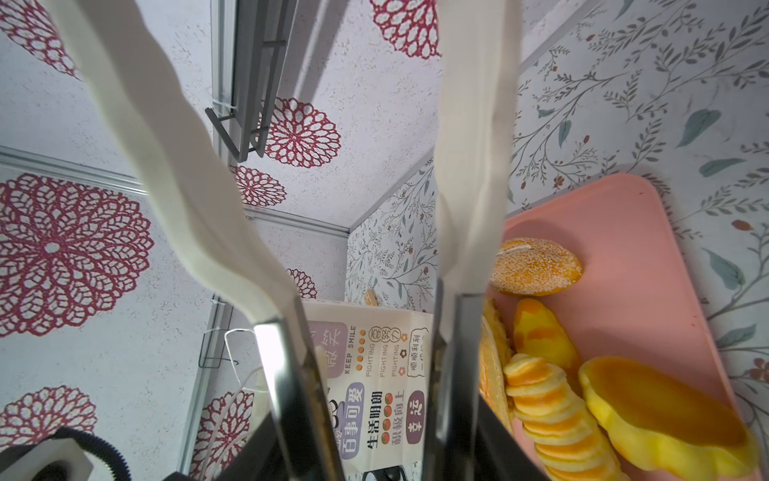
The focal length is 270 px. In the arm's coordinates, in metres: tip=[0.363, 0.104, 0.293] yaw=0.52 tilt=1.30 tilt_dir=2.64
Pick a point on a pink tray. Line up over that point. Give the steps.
Pink tray: pixel (631, 313)
Where the gripper would land: (679, 386)
Gap right in the image ≈ -0.017 m
Gap up in the image ≈ 0.056 m
Image right, in the arm's axes = (cos(yaw), sin(yaw)) = (cos(0.52), sin(0.52)) = (0.868, 0.497)
Image up, in the arm's axes = (-sin(yaw), cos(yaw)) = (-0.497, 0.868)
Move = gap right · image right + gap up · image up = -0.017 · (0.868, 0.497) + 0.056 · (-0.497, 0.868) = (-0.043, 0.040) m
Target = tip + move = (0.363, 0.104) + (-0.043, 0.040) = (0.320, 0.144) m
Length of the move = √((-0.043)² + 0.040²) = 0.059 m
Lined up to begin with (within 0.02 m)? 0.059 ≥ 0.02, so no
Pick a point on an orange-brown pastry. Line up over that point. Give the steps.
Orange-brown pastry: pixel (535, 267)
Where the gripper would land: (679, 386)
Gap right in the image ≈ -0.065 m
Gap up in the image ≈ 0.106 m
Image right, in the arm's axes = (cos(yaw), sin(yaw)) = (cos(0.52), sin(0.52)) = (0.868, 0.497)
Image up, in the arm's axes = (-sin(yaw), cos(yaw)) = (-0.497, 0.868)
Move = gap right · image right + gap up · image up = -0.065 · (0.868, 0.497) + 0.106 · (-0.497, 0.868) = (-0.109, 0.060) m
Target = tip + move = (0.363, 0.104) + (-0.109, 0.060) = (0.254, 0.164) m
Length of the move = √((-0.109)² + 0.060²) = 0.124 m
Lined up to begin with (within 0.02 m)? 0.124 ≥ 0.02, so no
